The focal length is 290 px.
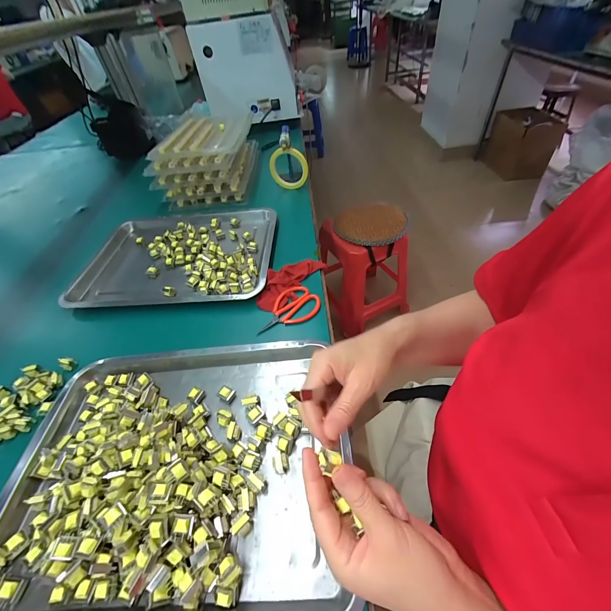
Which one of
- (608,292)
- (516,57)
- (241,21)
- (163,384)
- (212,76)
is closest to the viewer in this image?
(608,292)

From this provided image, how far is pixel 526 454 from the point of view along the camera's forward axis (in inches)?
7.18

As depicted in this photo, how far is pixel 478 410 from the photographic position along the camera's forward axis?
8.47 inches

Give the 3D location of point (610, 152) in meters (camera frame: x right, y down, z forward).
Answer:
(1.461, -0.733, 1.397)

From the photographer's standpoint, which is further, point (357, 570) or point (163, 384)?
point (163, 384)

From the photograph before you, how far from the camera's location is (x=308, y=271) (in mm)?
538

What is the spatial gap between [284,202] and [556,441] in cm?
74.8

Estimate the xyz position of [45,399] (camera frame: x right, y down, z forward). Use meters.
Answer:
(-0.368, 0.133, 0.413)

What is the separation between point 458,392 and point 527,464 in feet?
0.22

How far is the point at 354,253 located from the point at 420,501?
0.80 metres

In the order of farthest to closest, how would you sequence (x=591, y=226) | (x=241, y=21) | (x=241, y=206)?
(x=241, y=21)
(x=241, y=206)
(x=591, y=226)

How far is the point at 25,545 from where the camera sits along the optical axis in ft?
0.98

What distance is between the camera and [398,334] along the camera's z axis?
29.7 cm

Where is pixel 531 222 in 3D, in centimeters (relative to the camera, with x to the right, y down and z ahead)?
(123.1, -45.2, 159.0)

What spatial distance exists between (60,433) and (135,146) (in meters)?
1.00

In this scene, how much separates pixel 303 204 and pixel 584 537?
78.4cm

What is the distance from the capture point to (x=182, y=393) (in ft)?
1.33

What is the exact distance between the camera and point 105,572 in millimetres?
264

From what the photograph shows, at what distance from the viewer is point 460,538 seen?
0.798 ft

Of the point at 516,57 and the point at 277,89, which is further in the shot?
the point at 516,57

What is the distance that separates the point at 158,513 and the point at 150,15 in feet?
4.30

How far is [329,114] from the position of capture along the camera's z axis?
8.162 feet

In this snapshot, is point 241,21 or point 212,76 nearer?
point 241,21
